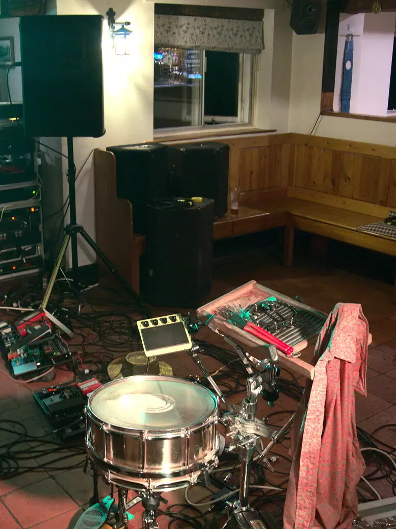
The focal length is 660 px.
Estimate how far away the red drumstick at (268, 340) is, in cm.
260.5
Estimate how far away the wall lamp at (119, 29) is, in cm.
527.3
